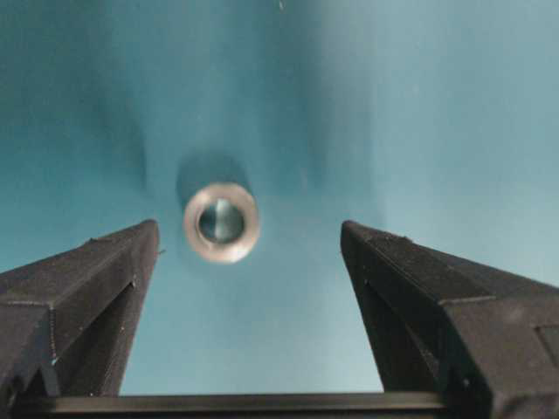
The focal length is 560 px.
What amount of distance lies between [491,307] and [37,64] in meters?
0.161

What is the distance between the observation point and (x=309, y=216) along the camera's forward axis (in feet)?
0.625

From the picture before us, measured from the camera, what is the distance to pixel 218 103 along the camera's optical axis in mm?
186

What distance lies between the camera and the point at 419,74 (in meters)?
0.189

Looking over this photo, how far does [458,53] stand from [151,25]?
0.342 ft

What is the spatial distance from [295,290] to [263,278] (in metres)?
0.012

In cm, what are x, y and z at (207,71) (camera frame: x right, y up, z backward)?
(-2.1, 4.5, -18.6)

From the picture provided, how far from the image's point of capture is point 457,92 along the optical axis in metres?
0.190

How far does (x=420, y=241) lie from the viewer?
192 mm

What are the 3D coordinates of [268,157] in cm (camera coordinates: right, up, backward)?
(0.0, 1.6, -18.8)

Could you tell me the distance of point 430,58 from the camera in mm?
189

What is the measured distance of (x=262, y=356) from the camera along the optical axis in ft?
0.637

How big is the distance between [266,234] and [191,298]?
0.034 meters

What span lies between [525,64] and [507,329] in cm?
14.0

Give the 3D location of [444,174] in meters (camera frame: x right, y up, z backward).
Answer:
(0.060, 0.011, -0.191)

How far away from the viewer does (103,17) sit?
18.4 cm

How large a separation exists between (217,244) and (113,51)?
0.073 metres

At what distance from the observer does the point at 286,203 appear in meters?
0.190
